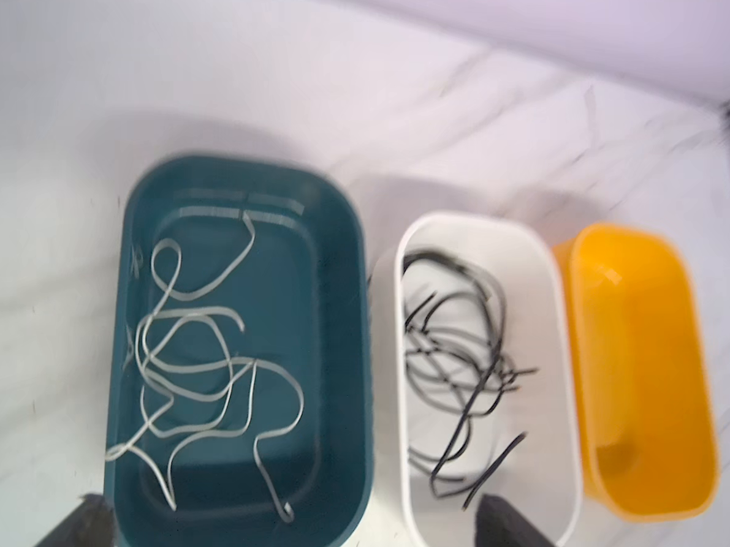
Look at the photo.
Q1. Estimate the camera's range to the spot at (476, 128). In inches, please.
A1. ~18.7 in

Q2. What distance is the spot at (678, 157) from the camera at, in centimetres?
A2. ~63.8 cm

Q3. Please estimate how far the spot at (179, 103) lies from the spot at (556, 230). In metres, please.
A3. ~0.410 m

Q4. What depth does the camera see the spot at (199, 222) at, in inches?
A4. ~12.2 in

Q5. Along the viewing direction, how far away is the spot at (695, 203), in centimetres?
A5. ~63.4 cm

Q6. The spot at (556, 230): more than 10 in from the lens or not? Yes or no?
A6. yes

